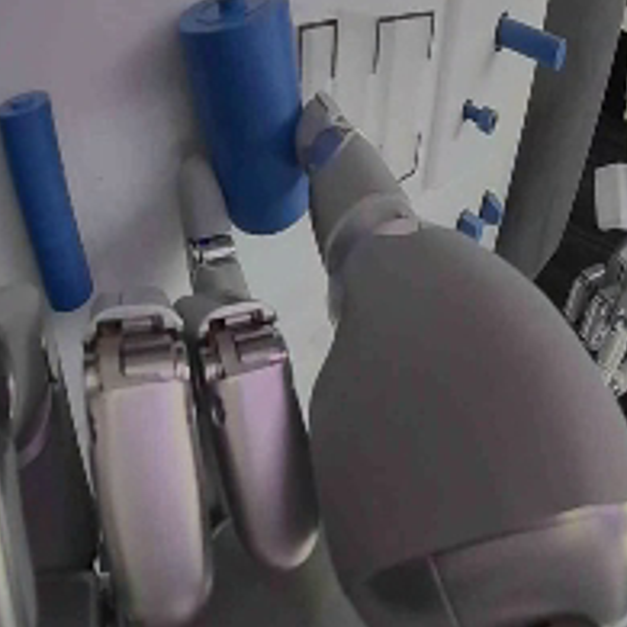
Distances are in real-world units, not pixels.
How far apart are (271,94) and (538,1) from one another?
268mm

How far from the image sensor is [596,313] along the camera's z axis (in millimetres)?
364

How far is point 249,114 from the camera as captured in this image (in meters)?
0.114

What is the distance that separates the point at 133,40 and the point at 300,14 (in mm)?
62

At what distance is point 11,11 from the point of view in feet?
0.273

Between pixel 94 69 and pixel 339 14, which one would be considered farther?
pixel 339 14

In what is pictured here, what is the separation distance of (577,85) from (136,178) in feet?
1.649

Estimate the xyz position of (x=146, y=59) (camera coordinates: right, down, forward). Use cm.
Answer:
(-5.0, -5.9, 11.4)

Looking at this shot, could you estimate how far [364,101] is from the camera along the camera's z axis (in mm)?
182

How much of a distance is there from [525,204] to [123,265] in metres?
0.436

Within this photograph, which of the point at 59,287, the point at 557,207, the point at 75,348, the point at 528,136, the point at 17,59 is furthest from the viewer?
the point at 557,207

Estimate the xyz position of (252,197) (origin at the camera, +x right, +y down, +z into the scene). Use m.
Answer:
(-0.019, -0.029, 0.132)

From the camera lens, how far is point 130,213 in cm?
13.3

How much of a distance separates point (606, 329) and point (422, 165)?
0.251 m

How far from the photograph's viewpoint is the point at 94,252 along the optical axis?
0.130 metres

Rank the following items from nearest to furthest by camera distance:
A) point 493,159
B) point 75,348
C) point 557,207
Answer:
point 75,348 < point 493,159 < point 557,207

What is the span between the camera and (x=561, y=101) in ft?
1.311

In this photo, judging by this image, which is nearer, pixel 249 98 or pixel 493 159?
pixel 249 98

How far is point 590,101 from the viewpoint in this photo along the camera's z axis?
1.625ft

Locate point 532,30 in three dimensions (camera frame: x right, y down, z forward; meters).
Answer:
(0.128, -0.130, 0.210)

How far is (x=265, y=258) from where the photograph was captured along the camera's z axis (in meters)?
0.185

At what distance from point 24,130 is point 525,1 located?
301 mm

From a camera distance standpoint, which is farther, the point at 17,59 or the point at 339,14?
the point at 339,14
